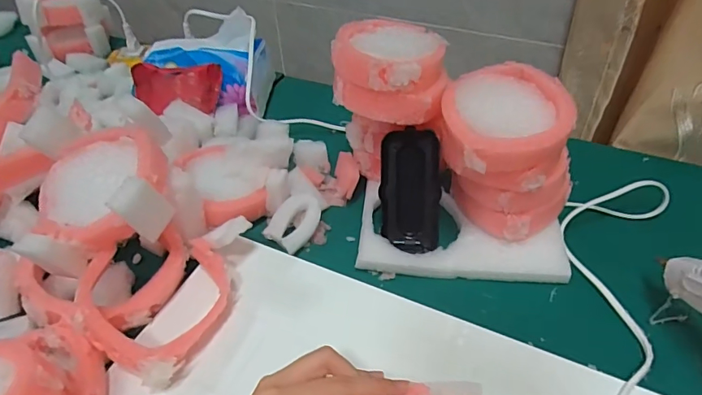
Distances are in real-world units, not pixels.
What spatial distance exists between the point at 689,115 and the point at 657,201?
0.102 meters

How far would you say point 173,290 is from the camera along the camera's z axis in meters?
0.396

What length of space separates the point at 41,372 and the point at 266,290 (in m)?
0.167

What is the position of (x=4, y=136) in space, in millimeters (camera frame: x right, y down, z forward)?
(-334, -58, 457)

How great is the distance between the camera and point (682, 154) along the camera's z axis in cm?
50.6

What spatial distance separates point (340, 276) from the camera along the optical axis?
40.0 centimetres

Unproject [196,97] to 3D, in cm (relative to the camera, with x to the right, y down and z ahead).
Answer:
(-17.4, -11.3, 53.3)

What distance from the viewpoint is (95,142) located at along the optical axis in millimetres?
391

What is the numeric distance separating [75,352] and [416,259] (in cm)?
26.8

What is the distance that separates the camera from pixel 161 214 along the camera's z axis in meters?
0.352

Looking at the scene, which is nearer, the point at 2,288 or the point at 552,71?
the point at 2,288

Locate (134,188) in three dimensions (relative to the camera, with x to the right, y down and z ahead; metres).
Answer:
(-0.149, -0.006, 0.327)

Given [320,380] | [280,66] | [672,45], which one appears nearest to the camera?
[320,380]

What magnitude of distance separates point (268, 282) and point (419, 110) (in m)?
0.191

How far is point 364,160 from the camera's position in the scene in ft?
1.536

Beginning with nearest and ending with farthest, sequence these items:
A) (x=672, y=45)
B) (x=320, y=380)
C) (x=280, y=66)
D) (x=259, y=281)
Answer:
(x=320, y=380), (x=259, y=281), (x=672, y=45), (x=280, y=66)

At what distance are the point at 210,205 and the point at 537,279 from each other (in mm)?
291

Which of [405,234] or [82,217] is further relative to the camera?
[405,234]

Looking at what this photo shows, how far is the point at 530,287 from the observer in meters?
0.402

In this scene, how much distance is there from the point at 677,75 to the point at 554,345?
12.03 inches

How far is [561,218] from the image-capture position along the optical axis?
0.431m

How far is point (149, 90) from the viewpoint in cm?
53.6

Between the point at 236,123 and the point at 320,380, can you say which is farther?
the point at 236,123
